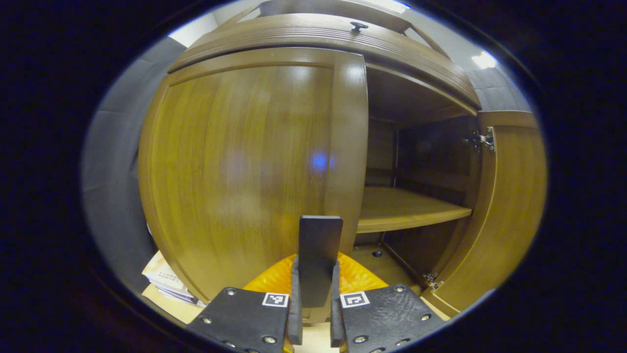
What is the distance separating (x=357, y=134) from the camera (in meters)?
0.13

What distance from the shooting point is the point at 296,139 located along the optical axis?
13.6cm

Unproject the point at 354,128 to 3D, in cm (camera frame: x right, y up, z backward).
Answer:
(3.7, 5.2, -12.9)

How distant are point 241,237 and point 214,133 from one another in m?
0.13

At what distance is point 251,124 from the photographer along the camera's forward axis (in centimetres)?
13.4

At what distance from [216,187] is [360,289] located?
0.16 meters

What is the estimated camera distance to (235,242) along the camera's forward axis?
5.77 inches

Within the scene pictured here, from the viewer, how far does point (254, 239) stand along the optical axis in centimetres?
14.6

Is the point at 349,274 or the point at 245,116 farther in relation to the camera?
the point at 245,116

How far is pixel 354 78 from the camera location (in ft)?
0.40

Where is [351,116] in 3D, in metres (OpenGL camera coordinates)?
(0.035, 0.064, -0.128)

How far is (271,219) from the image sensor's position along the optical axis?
5.58 inches

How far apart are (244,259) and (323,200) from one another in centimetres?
12.4

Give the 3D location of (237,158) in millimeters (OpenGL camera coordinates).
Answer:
(-71, 22, -135)

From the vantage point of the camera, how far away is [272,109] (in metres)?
0.13

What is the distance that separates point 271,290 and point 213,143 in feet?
0.52

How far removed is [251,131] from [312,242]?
12.4 centimetres

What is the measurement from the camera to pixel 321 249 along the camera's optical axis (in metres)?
0.11

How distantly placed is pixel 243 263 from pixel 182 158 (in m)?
0.15

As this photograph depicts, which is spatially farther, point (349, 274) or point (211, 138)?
point (211, 138)
